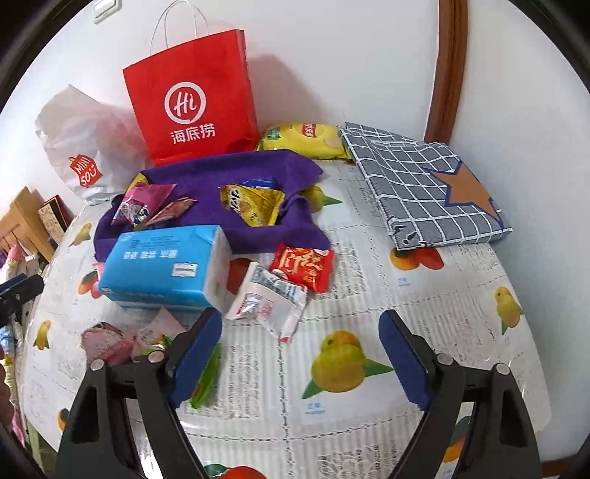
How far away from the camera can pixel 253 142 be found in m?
0.386

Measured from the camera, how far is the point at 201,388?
0.539 ft

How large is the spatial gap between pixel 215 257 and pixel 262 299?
64 millimetres

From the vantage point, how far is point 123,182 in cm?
37.1

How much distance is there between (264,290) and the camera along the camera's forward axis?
0.709ft

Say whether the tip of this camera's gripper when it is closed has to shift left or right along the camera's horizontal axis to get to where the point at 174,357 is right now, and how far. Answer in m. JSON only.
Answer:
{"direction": "left", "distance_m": 0.047}

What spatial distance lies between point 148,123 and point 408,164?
1.688 feet

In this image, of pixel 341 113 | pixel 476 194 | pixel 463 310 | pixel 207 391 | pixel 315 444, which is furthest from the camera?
pixel 341 113

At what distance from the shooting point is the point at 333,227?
0.990ft

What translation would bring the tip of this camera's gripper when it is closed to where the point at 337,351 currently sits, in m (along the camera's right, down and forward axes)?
(0.035, 0.060, 0.072)

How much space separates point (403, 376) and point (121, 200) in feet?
1.510

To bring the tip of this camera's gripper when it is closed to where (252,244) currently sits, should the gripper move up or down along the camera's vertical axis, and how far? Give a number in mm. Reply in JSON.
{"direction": "up", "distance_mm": 45}

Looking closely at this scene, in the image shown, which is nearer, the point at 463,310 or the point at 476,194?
the point at 463,310

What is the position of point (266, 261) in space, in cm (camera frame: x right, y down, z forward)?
(-4.0, 1.3, 27.1)

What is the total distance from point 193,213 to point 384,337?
326 mm

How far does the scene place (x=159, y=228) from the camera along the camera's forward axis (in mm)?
308

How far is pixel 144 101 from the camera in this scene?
0.274 metres

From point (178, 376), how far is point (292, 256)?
0.192 metres

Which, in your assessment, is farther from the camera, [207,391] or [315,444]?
[207,391]

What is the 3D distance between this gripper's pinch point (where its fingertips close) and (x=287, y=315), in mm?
96

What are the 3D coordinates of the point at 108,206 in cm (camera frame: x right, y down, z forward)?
(-43.5, -10.1, 37.4)

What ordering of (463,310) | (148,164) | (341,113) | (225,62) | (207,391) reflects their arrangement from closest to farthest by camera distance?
1. (207,391)
2. (463,310)
3. (225,62)
4. (148,164)
5. (341,113)

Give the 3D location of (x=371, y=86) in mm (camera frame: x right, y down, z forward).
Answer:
(167, -382, 408)

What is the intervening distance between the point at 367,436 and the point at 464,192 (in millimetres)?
406

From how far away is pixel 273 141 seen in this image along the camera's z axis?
39.4 cm

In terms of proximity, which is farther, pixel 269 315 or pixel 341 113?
pixel 341 113

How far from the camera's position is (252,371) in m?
0.189
